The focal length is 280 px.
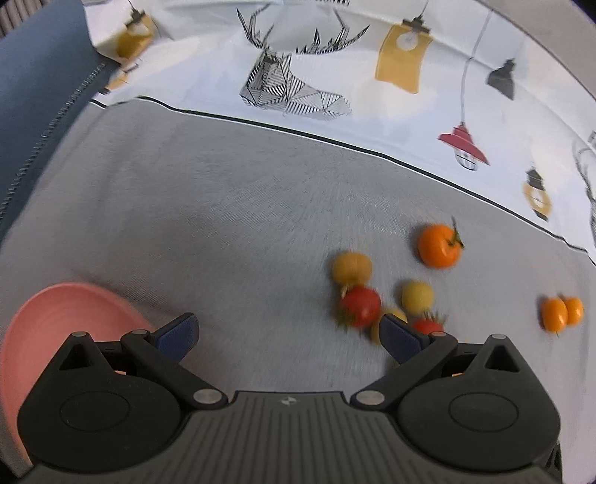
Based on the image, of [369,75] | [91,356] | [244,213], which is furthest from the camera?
[369,75]

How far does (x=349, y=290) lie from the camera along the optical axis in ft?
0.649

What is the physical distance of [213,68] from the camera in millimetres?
279

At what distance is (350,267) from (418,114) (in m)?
0.223

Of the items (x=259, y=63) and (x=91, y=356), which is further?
(x=259, y=63)

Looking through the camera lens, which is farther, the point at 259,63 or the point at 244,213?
the point at 259,63

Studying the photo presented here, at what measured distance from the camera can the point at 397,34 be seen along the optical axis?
0.255 meters

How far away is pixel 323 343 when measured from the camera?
19.4 cm

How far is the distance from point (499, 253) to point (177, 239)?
1.029 ft

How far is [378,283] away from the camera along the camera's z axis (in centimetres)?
21.5

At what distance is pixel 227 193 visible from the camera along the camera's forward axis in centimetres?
23.1

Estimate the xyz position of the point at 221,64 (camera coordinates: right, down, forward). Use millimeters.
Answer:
(-86, -227, 280)

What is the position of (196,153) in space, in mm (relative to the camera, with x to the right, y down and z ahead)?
(-90, -90, 241)

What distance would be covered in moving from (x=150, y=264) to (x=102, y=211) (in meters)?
0.075

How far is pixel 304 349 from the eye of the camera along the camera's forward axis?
7.53 inches

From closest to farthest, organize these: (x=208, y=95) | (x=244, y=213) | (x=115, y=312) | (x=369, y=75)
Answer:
(x=115, y=312)
(x=244, y=213)
(x=208, y=95)
(x=369, y=75)

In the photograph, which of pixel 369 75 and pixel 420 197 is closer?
pixel 420 197

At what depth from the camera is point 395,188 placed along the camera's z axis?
9.72 inches

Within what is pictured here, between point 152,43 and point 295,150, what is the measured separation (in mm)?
295

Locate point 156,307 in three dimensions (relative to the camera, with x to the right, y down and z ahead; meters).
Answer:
(-0.104, 0.045, 0.192)

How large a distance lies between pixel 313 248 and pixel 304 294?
0.125 ft

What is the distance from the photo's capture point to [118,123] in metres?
0.240

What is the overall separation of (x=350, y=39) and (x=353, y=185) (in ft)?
0.691
